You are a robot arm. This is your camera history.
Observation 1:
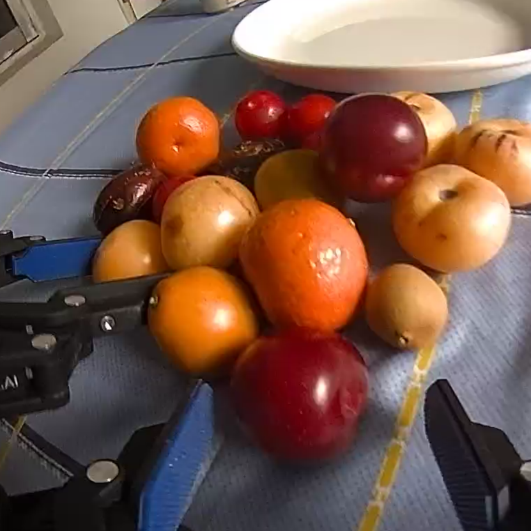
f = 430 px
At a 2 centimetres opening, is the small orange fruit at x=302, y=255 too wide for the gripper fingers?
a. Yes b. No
a
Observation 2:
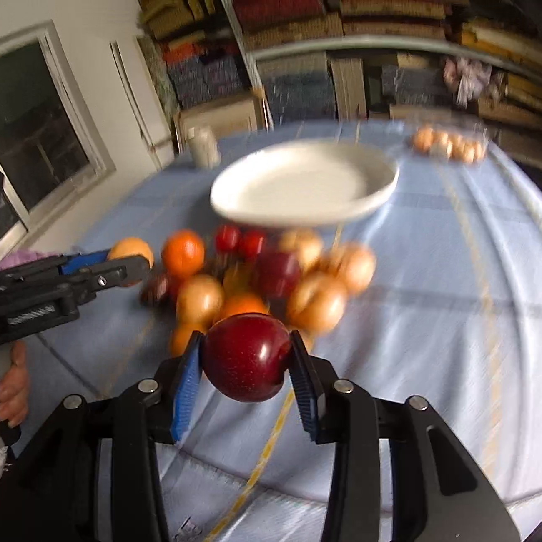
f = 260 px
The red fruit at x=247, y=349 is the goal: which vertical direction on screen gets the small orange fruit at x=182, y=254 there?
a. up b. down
b
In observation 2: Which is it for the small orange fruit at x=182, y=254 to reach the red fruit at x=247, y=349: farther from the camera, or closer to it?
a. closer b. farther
a
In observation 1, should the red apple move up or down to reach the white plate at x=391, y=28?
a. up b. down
a
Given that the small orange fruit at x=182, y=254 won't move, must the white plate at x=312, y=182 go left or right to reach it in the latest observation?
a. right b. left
b
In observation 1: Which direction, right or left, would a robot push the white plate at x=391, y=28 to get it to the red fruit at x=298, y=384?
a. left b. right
a
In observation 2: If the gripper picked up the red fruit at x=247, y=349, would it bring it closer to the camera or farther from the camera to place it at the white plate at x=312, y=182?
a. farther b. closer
a
